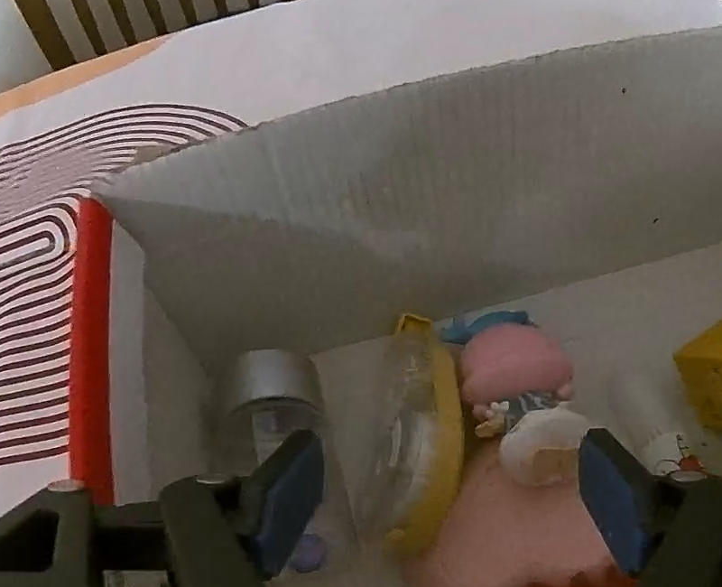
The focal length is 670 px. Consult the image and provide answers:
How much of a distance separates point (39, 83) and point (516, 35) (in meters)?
0.318

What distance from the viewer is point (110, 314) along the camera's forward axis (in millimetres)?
165

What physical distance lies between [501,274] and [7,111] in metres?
0.357

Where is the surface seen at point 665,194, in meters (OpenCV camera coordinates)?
(0.110, -0.036, 0.227)

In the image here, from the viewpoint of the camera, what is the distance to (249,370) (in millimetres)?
223

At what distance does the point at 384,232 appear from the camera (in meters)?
0.214

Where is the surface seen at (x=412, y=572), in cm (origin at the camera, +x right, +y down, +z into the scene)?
(1.4, 8.5, 19.5)

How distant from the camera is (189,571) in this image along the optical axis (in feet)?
0.249

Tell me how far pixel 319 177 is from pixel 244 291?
0.049m

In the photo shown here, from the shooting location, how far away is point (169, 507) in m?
0.094

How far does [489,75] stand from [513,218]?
0.192ft

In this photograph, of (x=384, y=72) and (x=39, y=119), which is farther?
(x=39, y=119)

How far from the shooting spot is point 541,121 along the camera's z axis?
192 mm

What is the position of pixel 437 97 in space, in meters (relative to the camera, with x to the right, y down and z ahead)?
(0.020, -0.054, 0.180)

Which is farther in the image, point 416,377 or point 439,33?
point 439,33

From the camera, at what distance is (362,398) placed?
24.4cm

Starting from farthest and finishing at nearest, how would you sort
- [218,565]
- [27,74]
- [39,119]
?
[27,74]
[39,119]
[218,565]

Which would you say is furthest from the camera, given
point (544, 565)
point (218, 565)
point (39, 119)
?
point (39, 119)

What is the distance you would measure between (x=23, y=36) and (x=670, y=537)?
3.929 ft

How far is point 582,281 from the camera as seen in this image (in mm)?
255

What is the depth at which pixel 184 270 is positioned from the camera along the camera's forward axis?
0.204 metres

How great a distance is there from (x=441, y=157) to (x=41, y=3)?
948mm

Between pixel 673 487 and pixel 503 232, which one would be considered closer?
pixel 673 487
